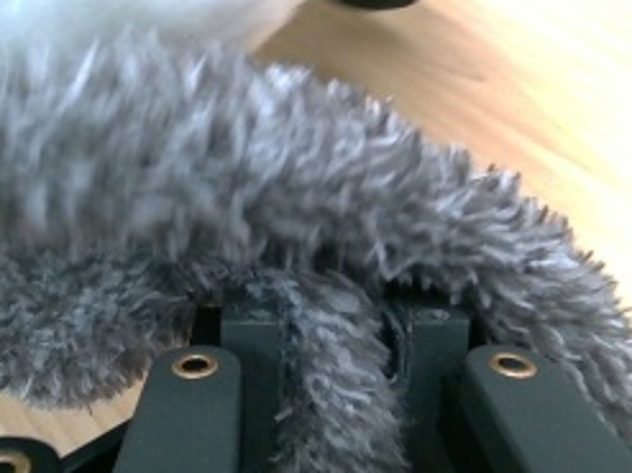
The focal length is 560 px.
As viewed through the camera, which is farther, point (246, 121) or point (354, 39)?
point (354, 39)

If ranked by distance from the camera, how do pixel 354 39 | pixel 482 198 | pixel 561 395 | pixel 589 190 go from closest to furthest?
1. pixel 561 395
2. pixel 482 198
3. pixel 589 190
4. pixel 354 39

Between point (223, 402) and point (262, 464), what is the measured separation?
2.0 centimetres

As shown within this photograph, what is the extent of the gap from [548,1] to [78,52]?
23.7 centimetres

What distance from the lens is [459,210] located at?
0.282 ft

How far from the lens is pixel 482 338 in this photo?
0.288 feet

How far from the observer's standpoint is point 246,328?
2.99 inches

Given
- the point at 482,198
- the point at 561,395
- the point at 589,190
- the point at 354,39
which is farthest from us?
the point at 354,39

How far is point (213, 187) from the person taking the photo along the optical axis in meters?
0.078

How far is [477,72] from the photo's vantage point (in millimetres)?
232

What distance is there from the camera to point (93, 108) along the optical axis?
7.5 cm

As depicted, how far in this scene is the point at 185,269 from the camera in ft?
0.287

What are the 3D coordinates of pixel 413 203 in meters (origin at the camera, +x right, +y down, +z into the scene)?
(0.014, -0.005, 0.084)

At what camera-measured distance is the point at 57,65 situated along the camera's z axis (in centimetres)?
7.6

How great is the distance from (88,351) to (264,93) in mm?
51

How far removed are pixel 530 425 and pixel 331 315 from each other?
30 millimetres

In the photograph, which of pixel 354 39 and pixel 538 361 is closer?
pixel 538 361

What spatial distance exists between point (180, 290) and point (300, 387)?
26mm

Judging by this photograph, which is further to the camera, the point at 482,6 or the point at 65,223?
the point at 482,6

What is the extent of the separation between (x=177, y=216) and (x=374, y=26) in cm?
19.5

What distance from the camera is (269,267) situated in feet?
0.278

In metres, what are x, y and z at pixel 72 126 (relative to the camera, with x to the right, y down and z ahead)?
(-0.033, -0.015, 0.074)

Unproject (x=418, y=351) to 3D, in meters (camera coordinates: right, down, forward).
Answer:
(0.014, 0.016, 0.079)
